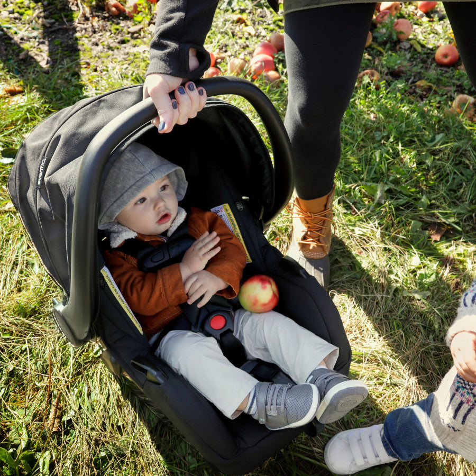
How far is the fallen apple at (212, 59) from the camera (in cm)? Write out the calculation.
Opposite edges: (211, 51), (212, 67)
Physical size ≈ 11.8 cm
Apparent size = √((212 − 211)² + (67 − 51)²) = 16 px
Focal length ≈ 430 px
Depth = focal length × physical size ÷ apparent size = 430 × 11.8 ÷ 16 = 317.1 cm
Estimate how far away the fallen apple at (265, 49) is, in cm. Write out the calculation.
Opposite edges: (254, 51), (277, 51)
Physical size ≈ 18.0 cm
Apparent size = 277 − 254 = 23 px
Depth = focal length × physical size ÷ apparent size = 430 × 18.0 ÷ 23 = 336.5 cm
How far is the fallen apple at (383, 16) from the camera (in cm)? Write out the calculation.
Opposite edges: (375, 21), (390, 11)
Physical size ≈ 14.0 cm
Apparent size = √((390 − 375)² + (21 − 11)²) = 18 px
Depth = focal length × physical size ÷ apparent size = 430 × 14.0 ÷ 18 = 334.4 cm
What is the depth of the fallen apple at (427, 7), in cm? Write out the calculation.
Opposite edges: (417, 4), (437, 4)
Physical size ≈ 16.3 cm
Apparent size = 437 − 417 = 20 px
Depth = focal length × physical size ÷ apparent size = 430 × 16.3 ÷ 20 = 350.4 cm
